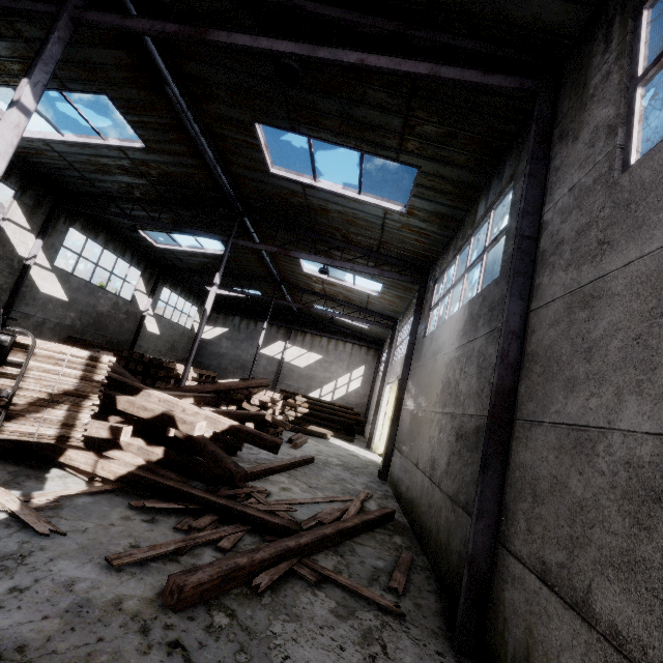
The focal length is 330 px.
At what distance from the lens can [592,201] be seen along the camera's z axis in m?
3.38

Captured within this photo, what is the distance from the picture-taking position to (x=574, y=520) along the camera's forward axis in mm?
2609

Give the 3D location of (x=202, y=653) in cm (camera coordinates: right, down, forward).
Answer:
(-105, 261, 269)

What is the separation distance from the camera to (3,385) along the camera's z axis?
10.3ft

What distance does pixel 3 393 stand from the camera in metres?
2.97

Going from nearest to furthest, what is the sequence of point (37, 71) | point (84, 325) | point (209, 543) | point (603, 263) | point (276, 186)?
point (603, 263)
point (209, 543)
point (37, 71)
point (276, 186)
point (84, 325)

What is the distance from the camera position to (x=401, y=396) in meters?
11.8

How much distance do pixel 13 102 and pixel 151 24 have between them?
8.16 feet

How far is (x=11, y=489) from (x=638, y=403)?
700 centimetres

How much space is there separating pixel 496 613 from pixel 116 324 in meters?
21.7

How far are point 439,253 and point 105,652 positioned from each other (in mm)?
11656

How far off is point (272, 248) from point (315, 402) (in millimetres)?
13087

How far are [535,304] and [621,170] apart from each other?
1.52 metres

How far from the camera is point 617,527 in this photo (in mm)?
2219

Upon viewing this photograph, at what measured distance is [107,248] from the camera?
57.5ft

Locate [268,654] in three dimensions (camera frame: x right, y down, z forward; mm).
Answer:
(-539, 2776, 2852)

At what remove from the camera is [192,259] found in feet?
66.2

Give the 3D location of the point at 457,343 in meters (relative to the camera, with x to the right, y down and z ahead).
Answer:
(2.62, 0.25, 6.89)

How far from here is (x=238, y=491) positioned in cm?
631

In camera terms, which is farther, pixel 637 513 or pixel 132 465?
pixel 132 465

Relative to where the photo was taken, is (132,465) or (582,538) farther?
(132,465)

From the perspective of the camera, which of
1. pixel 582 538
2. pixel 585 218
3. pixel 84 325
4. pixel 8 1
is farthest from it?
pixel 84 325

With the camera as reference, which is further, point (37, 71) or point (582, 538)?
point (37, 71)
